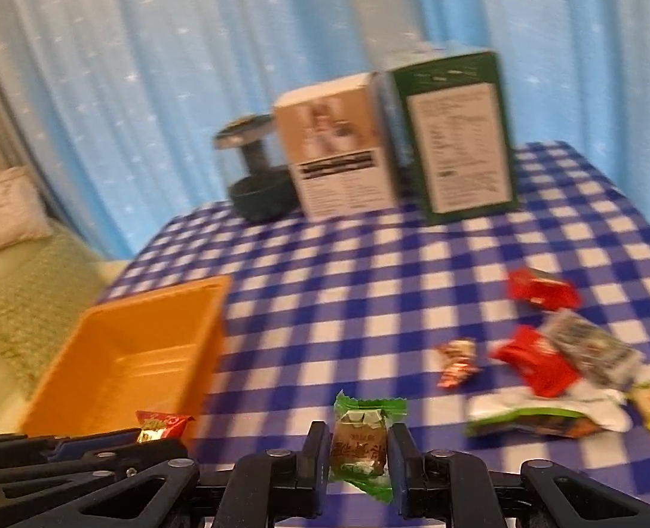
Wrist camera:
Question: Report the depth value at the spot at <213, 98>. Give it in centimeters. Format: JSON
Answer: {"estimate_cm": 98.9}

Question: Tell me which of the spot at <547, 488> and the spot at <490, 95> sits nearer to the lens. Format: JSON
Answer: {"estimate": "spot at <547, 488>"}

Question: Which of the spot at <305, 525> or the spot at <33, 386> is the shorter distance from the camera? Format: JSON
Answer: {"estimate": "spot at <305, 525>"}

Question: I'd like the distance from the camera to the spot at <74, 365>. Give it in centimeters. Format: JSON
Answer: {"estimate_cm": 45.1}

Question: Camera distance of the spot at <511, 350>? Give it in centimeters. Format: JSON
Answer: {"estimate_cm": 31.6}

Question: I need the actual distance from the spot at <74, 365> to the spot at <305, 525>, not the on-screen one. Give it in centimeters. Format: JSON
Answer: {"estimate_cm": 33.8}

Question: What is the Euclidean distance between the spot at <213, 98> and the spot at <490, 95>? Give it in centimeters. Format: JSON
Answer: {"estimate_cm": 71.9}

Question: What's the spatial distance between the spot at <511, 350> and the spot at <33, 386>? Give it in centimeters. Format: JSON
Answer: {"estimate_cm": 135.6}

